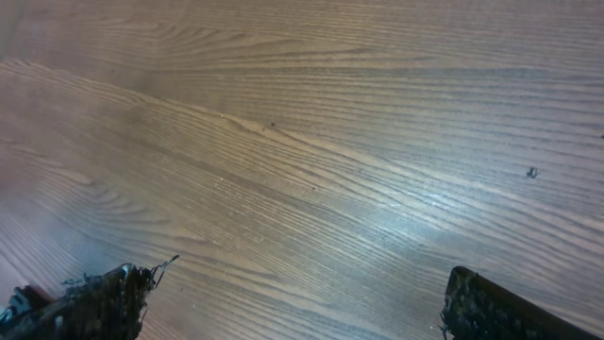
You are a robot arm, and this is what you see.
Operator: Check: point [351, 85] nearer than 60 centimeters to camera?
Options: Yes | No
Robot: Yes
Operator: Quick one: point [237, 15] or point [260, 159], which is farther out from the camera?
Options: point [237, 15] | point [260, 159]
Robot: point [237, 15]
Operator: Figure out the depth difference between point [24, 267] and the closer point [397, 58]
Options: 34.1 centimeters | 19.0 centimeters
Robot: 19.0 centimeters
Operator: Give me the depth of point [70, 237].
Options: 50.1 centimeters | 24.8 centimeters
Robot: 50.1 centimeters
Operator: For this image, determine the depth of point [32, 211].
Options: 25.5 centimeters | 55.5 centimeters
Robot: 55.5 centimeters
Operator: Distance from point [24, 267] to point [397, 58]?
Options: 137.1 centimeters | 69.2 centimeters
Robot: 69.2 centimeters
